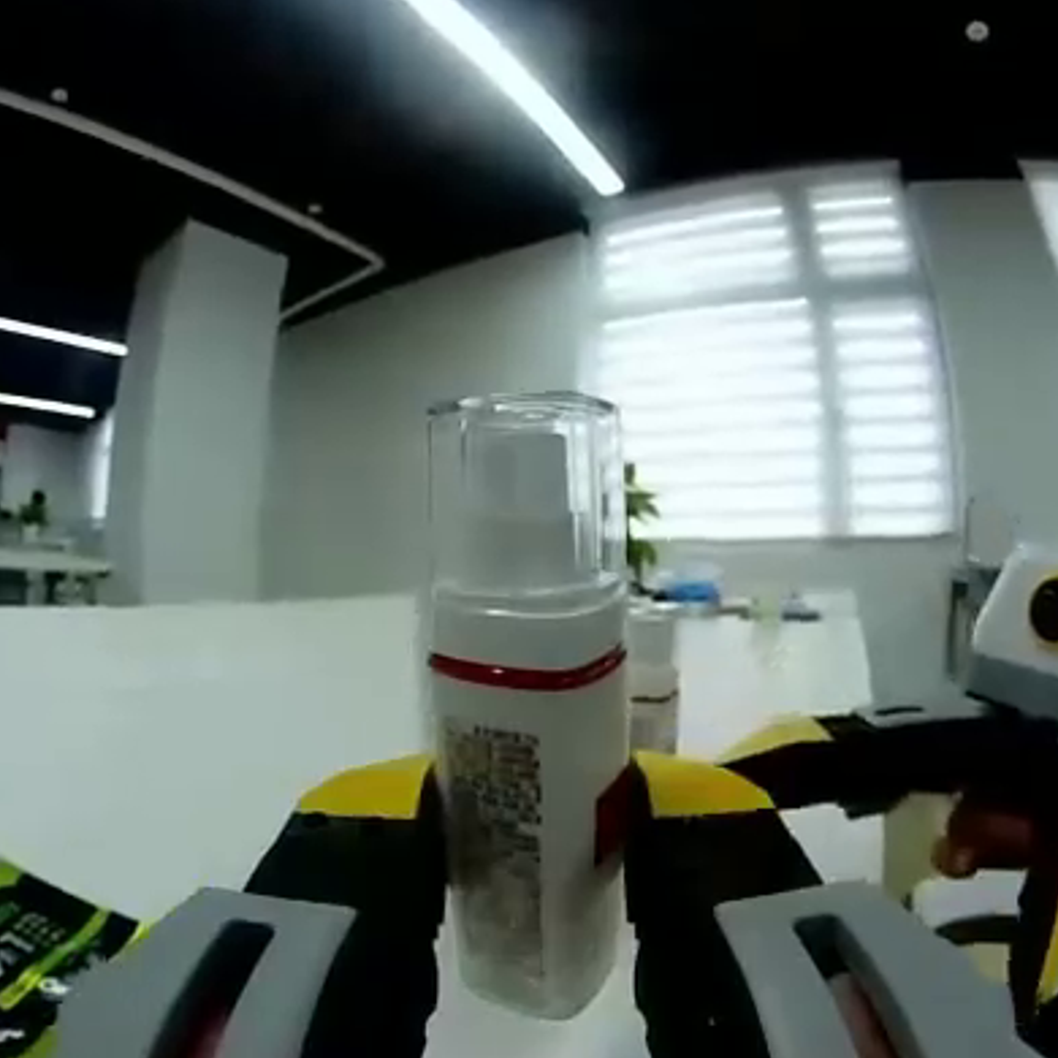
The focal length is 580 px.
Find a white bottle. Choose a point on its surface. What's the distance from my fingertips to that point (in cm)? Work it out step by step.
Where the fingertips would meet: pixel (512, 717), depth ≈ 12.4 cm
White bottle: pixel (524, 663), depth ≈ 7.7 cm
Forward = object depth - fingertip depth = 7.7 - 12.4 = -4.7 cm
Right of the fingertips ≈ 0.3 cm
Down from the fingertips ≈ -2.7 cm
Total distance = sqrt(forward^2 + right^2 + down^2) = sqrt((-4.7)^2 + 0.3^2 + (-2.7)^2) = 5.4 cm
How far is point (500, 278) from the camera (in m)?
3.038
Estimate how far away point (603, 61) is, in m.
1.907
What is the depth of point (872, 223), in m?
2.071
